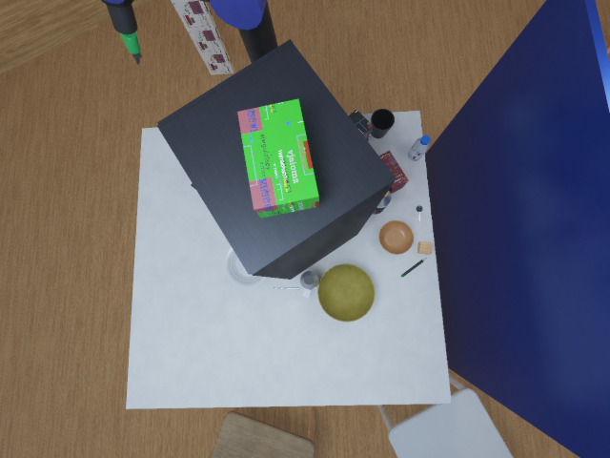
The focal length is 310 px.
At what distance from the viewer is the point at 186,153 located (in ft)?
1.799

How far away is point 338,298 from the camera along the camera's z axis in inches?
42.66

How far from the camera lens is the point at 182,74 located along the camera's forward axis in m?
2.274

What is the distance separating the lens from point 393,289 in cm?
108.2

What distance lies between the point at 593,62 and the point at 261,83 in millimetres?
662

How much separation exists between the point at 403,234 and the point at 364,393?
0.550 m

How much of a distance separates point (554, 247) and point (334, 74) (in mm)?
1878

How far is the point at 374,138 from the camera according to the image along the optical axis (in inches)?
46.42

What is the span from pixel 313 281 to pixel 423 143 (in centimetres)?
57.9

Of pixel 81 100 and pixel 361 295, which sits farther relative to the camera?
pixel 81 100

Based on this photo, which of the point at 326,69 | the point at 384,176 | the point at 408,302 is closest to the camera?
the point at 384,176

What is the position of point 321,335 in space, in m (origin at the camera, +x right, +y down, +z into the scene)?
(0.057, 0.363, 1.070)

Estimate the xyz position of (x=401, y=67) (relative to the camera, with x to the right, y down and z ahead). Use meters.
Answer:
(0.674, -1.126, 2.183)

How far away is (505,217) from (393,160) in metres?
0.385

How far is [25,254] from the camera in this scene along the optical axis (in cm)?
211.1

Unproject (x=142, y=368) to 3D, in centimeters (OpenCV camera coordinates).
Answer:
(-56.3, 48.4, 108.6)

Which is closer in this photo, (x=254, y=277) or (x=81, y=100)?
(x=254, y=277)

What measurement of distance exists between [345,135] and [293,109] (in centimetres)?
10.6

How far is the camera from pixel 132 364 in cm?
109.0

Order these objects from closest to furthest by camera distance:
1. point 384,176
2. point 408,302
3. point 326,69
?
1. point 384,176
2. point 408,302
3. point 326,69

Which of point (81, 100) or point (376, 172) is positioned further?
point (81, 100)

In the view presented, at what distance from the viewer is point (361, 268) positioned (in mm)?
1100

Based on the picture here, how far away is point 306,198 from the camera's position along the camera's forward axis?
459 millimetres
